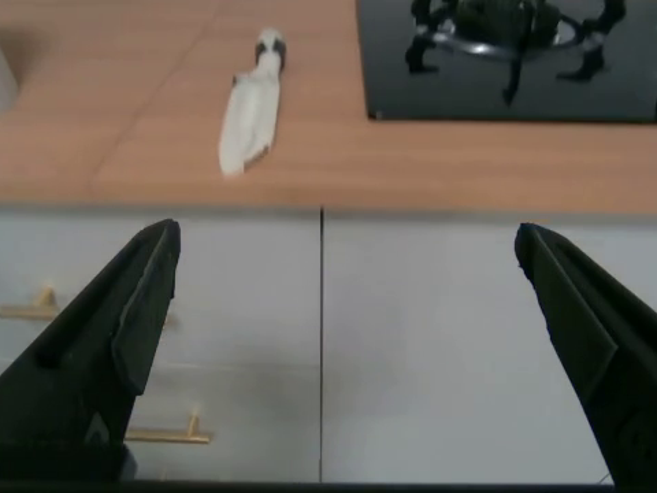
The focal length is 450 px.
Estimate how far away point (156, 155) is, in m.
0.307
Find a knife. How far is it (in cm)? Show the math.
Position in the image: (252, 110)
Edge pixels: (230, 97), (277, 107)
Span in the image = sqrt((277 - 230)**2 + (107 - 97)**2) = 48 px
Actual span ~ 3.8 cm
Depth = focal length * actual span / span in the image = 450 * 3.8 / 48 = 35.6 cm
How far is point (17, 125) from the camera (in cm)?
34.2
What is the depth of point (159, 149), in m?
0.312
